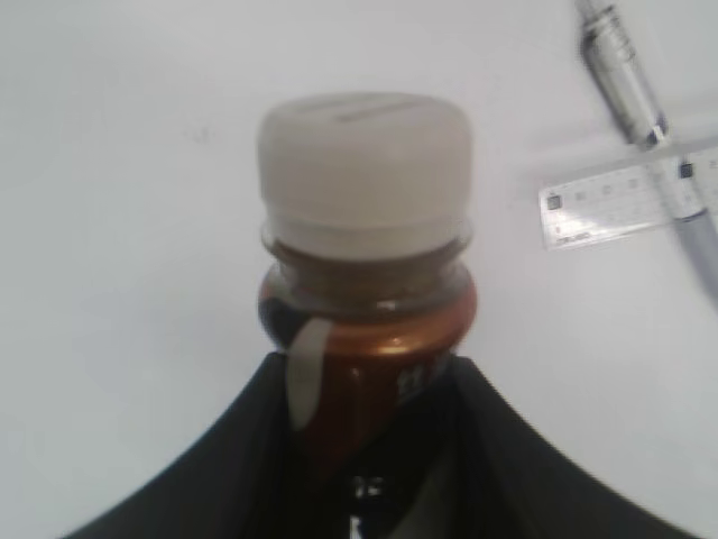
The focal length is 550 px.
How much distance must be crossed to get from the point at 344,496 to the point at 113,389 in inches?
6.59

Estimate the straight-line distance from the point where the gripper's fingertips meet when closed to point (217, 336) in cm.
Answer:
11.9

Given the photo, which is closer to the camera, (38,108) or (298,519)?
(298,519)

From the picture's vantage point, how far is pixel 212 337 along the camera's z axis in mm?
223

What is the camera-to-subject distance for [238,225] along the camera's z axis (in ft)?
0.709

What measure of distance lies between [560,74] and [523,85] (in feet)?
0.047

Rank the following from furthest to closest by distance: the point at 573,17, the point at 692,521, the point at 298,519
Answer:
1. the point at 692,521
2. the point at 573,17
3. the point at 298,519

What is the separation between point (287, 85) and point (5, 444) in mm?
185

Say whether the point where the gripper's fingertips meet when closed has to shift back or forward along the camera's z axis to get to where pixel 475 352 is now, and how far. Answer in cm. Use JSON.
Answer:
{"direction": "forward", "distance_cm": 10.7}

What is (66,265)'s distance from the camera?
217 mm

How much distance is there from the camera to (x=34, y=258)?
0.708 feet

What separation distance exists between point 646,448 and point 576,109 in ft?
0.481

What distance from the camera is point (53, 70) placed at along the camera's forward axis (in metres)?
0.203

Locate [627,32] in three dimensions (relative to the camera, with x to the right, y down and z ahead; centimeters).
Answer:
(10.0, -8.1, 20.7)

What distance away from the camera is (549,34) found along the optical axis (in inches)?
8.11

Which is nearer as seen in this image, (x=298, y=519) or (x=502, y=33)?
(x=298, y=519)

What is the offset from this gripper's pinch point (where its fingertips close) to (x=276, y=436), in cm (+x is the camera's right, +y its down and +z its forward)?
(-1.6, 0.0, -2.6)

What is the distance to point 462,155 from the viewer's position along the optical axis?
0.211 meters

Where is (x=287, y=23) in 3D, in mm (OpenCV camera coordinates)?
(-26, -83, 203)

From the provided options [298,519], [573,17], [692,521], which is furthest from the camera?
[692,521]

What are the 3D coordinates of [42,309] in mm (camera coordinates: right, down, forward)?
(-125, 23, 219)

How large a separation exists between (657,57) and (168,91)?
0.183 meters

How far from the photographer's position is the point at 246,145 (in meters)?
0.210

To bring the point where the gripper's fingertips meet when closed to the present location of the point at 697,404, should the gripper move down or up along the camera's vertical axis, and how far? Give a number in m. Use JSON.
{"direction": "down", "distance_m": 0.033}

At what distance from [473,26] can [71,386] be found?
211mm

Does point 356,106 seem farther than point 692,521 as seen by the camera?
No

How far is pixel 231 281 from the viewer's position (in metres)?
0.220
